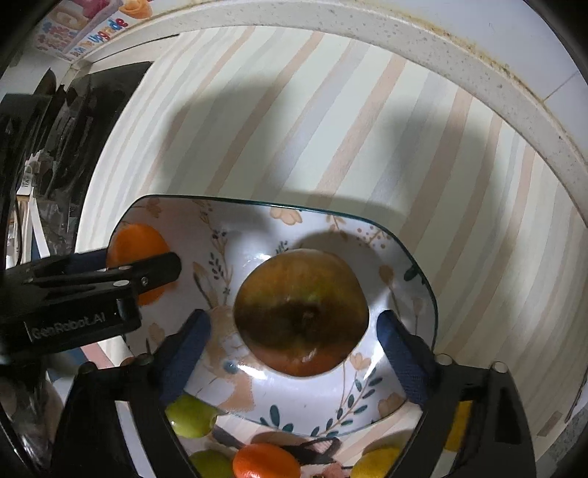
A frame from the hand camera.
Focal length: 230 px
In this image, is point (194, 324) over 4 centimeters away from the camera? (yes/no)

yes

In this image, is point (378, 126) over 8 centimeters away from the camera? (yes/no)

yes

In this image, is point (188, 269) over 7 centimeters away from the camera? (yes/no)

yes

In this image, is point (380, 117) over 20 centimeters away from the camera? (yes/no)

no

